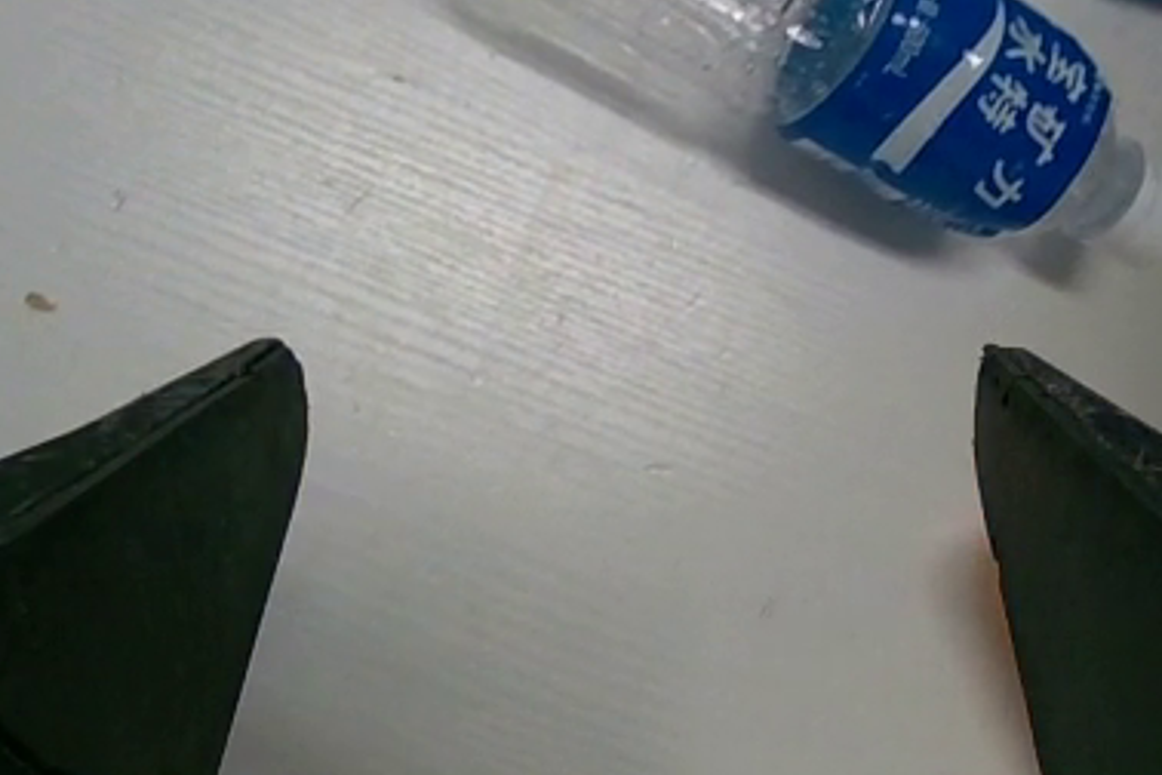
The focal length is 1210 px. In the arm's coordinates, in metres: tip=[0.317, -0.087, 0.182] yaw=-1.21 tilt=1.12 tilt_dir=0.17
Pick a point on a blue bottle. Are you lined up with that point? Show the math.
Blue bottle: at (810, 26)
Going straight down, the gripper lands at: (419, 425)
Offset right in the image: about 0.092 m
Offset up in the image: about 0.104 m
Image right, in the arm's axes = (cos(yaw), sin(yaw)) = (cos(-1.21), sin(-1.21)) = (0.353, -0.936)
Image up, in the arm's axes = (-sin(yaw), cos(yaw)) = (0.936, 0.353)
Move = offset right * image right + offset up * image up = 0.092 * (0.353, -0.936) + 0.104 * (0.936, 0.353) = (0.130, -0.049) m
Goal = tip + move = (0.317, -0.087) + (0.130, -0.049) = (0.447, -0.136) m
Length of the move = sqrt(0.130^2 + (-0.049)^2) = 0.139 m
Lined up (within 0.02 m)? 0.139 >= 0.02, so no
